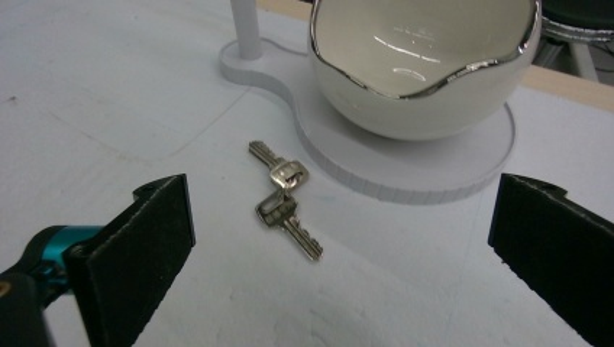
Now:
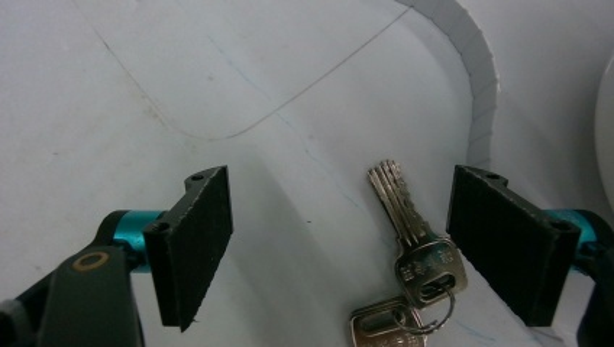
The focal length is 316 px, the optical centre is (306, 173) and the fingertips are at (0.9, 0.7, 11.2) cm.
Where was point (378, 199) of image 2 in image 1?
[256, 157]
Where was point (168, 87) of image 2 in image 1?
[130, 144]
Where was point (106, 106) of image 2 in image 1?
[92, 161]
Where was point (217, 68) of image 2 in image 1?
[157, 130]
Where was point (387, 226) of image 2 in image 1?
[263, 166]
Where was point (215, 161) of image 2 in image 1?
[164, 170]
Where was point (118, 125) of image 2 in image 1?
[101, 167]
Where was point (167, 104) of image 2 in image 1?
[130, 151]
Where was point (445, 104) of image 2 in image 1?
[279, 115]
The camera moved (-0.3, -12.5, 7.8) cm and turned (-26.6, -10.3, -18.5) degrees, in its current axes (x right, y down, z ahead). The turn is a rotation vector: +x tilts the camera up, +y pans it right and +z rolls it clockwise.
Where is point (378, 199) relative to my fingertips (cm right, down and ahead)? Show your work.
Match in image 1: (256, 157)
Lens distortion: small
Without the rotation = (256, 157) rotated by (26.6, 10.3, 18.5) degrees = (345, -11)
Parallax in y = -11 - 199 = -210 px
Pixels from centre = -11 - 173 = -184 px
Depth = (focal length · move down - pixels from centre · move ahead) / parallax = (316 · (-12.5) - (-184) · 7.8) / (-210) = (-3950 - (-1435.2)) / (-210) = -2514.8 / (-210) = 12.0 cm
Right of the camera = (x - centre x) · depth / focal length = (378 - 306) · 12.0 / 316 = 2.7 cm
Down from the camera = (y - centre y) · depth / focal length = (199 - 173) · 12.0 / 316 = 1.0 cm
From the fingertips = (right, down, depth) - fingertips = (2.7, 1.0, 12.0) - (0.9, 0.7, 11.2) = (1.8, 0.3, 0.8) cm
Between the fingers? maybe
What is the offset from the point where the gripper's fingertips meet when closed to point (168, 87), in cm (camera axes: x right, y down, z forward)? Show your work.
Match in image 1: (130, 144)
Lens distortion: small
Without the rotation = (130, 144) rotated by (26.6, 10.3, 18.5) degrees = (216, -68)
Parallax in y = -68 - 87 = -155 px
Pixels from centre = -68 - 173 = -241 px
Depth = (focal length · move down - pixels from centre · move ahead) / parallax = (316 · (-12.5) - (-241) · 7.8) / (-155) = (-3950 - (-1879.8)) / (-155) = -2070.2 / (-155) = 13.4 cm
Right of the camera = (x - centre x) · depth / focal length = (168 - 306) · 13.4 / 316 = -5.9 cm
Down from the camera = (y - centre y) · depth / focal length = (87 - 173) · 13.4 / 316 = -3.6 cm
From the fingertips = (right, down, depth) - fingertips = (-5.9, -3.6, 13.4) - (0.9, 0.7, 11.2) = (-6.8, -4.3, 2.2) cm
Between the fingers? no
